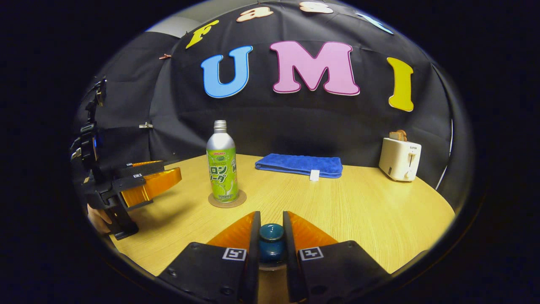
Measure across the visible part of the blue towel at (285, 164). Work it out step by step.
True span ≈ 37.8 cm
Edges: (255, 163), (342, 168)
Span in pixels = √((342 − 255)² + (168 − 163)²) = 87 px
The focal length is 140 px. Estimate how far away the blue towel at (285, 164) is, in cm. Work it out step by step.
Distance from the camera = focal length × true span ÷ span in pixels = 140 × 37.8 ÷ 87 = 60.8 cm
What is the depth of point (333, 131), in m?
0.573
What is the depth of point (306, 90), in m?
0.527
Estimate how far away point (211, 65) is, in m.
0.567
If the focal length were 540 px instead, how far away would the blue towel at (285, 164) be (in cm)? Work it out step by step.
Distance from the camera = focal length × true span ÷ span in pixels = 540 × 37.8 ÷ 87 = 234.6 cm
